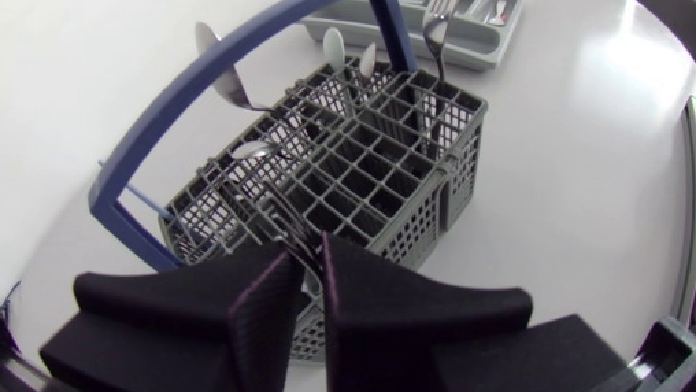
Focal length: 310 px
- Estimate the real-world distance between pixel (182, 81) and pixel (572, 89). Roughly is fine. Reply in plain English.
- The distance separating pixel (182, 81) and pixel (572, 89) is roughly 43 cm.
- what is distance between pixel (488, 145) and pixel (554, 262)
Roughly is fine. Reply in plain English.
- The 3D distance between pixel (488, 145) and pixel (554, 262) comes to 14 cm.
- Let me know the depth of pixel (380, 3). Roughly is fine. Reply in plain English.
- In this image, the depth of pixel (380, 3) is roughly 17 cm.
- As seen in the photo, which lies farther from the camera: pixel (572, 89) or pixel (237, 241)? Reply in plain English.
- Between pixel (572, 89) and pixel (237, 241), the greater distance from the camera belongs to pixel (572, 89).
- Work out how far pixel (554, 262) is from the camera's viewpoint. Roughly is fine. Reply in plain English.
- Measured from the camera, pixel (554, 262) is 23 cm away.
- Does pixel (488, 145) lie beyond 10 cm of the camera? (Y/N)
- Y
